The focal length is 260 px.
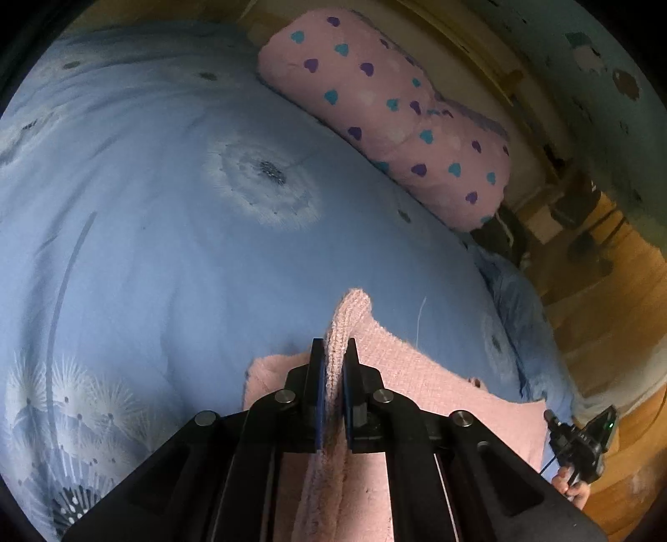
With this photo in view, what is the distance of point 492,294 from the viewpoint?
2.322 ft

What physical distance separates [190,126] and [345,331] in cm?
34.0

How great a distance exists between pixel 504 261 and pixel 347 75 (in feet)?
2.71

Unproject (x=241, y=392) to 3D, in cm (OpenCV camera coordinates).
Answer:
(-6.0, 7.8, 14.5)

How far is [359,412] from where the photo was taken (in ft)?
0.23

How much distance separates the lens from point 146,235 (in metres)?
0.16

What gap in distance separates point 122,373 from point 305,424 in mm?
118

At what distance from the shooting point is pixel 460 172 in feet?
2.05

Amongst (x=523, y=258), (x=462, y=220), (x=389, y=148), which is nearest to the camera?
(x=389, y=148)

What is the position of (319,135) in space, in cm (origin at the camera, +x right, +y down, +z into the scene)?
(-3.4, -33.2, 56.6)

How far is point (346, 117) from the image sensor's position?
58.9 centimetres

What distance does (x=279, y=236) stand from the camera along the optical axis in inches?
10.20

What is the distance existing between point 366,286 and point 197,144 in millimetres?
280

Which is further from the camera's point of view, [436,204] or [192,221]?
[436,204]

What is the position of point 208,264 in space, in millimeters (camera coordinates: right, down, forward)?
(-99, -6, 185)

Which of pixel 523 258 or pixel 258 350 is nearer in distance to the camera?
pixel 258 350

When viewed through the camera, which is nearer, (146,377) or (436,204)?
(146,377)

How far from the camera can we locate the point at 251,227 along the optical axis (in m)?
0.24

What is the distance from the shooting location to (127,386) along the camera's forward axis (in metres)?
0.10

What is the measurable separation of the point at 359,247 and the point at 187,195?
230 millimetres

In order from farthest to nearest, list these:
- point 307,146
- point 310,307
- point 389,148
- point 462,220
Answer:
1. point 462,220
2. point 389,148
3. point 307,146
4. point 310,307

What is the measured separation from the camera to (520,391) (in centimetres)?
45.5

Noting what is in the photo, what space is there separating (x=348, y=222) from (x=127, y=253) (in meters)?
0.30
